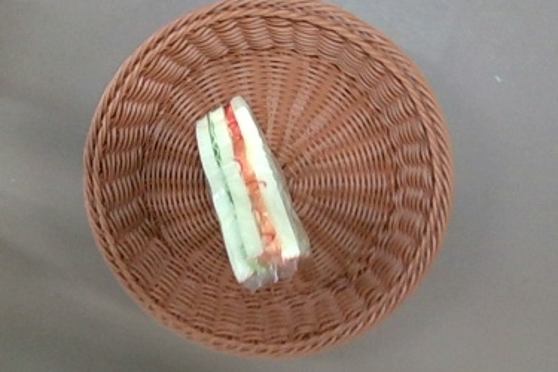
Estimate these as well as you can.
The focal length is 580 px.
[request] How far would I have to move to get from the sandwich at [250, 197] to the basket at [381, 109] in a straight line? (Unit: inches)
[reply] 5.7 inches
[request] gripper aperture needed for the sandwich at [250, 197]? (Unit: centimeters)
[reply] 5.6 centimeters
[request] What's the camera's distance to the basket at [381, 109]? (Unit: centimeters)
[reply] 48.0 centimeters
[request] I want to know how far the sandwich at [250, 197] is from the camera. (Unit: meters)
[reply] 0.418 meters
